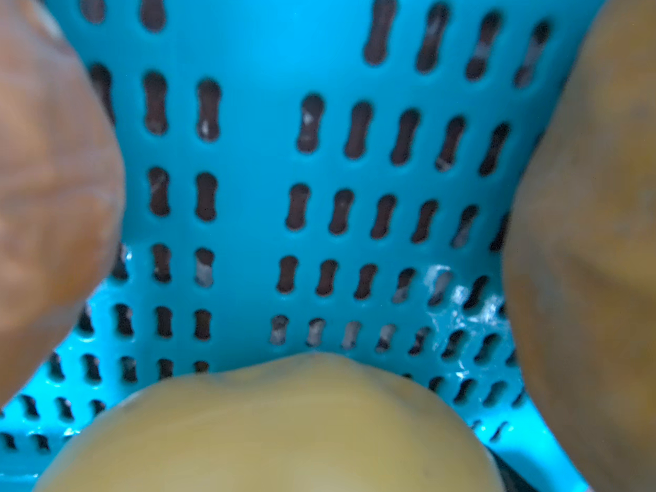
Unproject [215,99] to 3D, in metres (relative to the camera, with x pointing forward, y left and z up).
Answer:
(0.060, 0.020, 0.024)

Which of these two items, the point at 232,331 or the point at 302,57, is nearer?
the point at 302,57

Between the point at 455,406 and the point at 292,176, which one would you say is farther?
the point at 455,406

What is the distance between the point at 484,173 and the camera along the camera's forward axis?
0.245 ft

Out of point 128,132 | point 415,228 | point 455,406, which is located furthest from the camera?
point 455,406

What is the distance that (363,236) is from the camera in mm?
76

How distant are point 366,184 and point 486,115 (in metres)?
0.024

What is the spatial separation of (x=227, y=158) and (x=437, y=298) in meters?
0.057

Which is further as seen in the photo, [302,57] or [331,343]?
[331,343]

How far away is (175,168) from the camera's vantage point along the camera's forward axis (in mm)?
63

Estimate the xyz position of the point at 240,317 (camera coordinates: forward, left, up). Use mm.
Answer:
(80, 21, -16)

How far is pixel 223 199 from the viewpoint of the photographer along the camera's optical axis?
0.219ft

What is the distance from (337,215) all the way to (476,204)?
2.8cm

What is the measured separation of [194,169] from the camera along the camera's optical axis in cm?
6.4

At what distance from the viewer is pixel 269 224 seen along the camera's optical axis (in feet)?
0.232

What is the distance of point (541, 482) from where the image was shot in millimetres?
119

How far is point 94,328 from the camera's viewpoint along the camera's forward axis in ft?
0.248

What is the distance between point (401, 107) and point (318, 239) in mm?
28

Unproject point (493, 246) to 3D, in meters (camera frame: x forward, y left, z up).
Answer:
(0.082, -0.035, 0.000)

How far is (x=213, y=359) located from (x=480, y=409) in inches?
3.07

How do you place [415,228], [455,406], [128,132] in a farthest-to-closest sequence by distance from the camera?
[455,406], [415,228], [128,132]

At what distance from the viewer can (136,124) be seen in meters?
0.058

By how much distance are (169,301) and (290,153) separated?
0.041m
